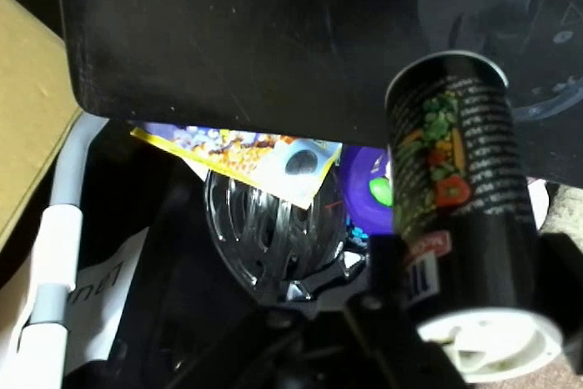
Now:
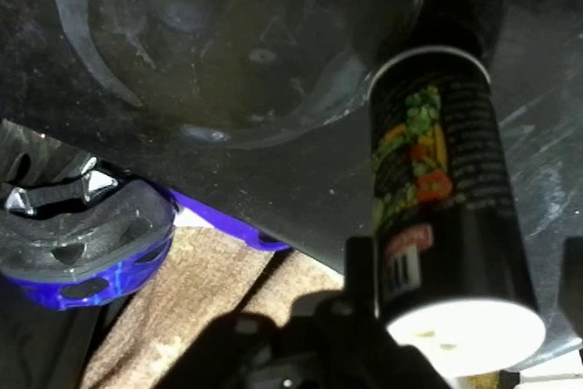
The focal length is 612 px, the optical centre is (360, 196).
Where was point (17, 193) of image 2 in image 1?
[294, 285]
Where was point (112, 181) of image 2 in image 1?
[360, 257]
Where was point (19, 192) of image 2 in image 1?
[295, 284]
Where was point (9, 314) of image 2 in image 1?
out of view
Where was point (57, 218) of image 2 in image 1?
[332, 294]
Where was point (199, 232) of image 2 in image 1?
hidden
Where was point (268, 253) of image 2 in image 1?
hidden
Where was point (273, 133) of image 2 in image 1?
[574, 94]
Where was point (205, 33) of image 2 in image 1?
[523, 34]
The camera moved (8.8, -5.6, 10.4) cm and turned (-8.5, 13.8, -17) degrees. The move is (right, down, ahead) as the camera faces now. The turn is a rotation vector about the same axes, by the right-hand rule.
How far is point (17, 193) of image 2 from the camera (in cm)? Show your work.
Match in image 1: (294, 285)
Lens distortion: small
With the camera's turn undone = (294, 285) rotated by (8.5, -13.8, 17) degrees = (130, 150)
Shift in x = 130 - 17 = 113 px
Pixels from centre = 130 - 360 = -230 px
Depth = (focal length · move right - pixels from centre · move ahead) / shift = (612 · 8.8 - (-230) · 10.4) / 113 = (5385.6 - (-2392)) / 113 = 7777.6 / 113 = 68.8 cm
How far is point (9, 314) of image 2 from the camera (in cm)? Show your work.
Match in image 1: out of view, so can't triangulate
Depth by eye ≈ 77.8 cm
